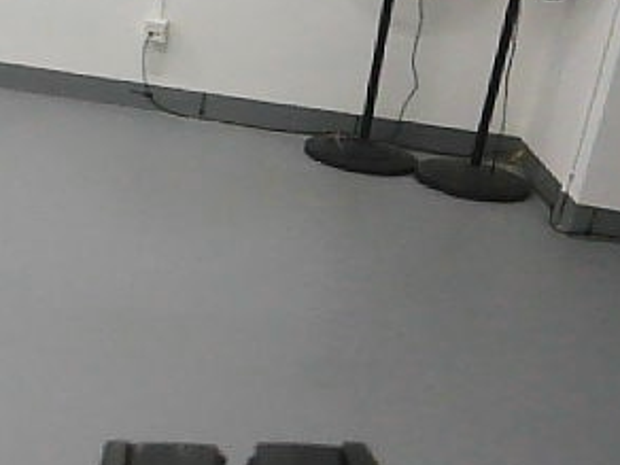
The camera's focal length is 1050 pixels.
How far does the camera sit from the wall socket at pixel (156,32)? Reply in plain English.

The z-distance from the camera to the wall socket at pixel (156,32) is 3.73 metres.

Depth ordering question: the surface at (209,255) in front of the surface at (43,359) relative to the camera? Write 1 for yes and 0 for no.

0

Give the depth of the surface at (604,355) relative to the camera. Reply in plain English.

The surface at (604,355) is at a depth of 2.45 metres.

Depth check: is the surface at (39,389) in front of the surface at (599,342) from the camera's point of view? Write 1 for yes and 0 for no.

1

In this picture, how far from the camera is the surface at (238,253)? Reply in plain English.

In camera coordinates, the surface at (238,253) has a depth of 2.65 metres.

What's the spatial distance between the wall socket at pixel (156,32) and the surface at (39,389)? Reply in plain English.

The 3D distance between the wall socket at pixel (156,32) and the surface at (39,389) comes to 2.11 metres.

